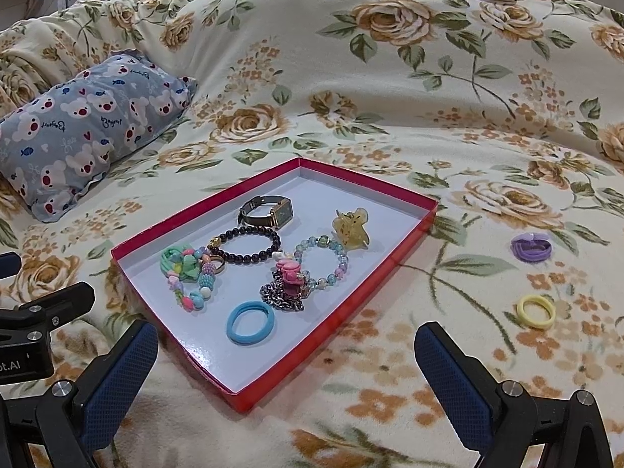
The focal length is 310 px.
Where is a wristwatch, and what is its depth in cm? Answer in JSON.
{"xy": [281, 211], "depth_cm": 33.7}
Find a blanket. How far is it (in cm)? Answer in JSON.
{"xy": [532, 111], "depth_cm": 41.3}
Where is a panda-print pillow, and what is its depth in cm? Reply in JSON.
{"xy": [55, 145], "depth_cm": 49.3}
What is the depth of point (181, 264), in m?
0.28
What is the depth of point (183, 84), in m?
0.77
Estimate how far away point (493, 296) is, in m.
0.21
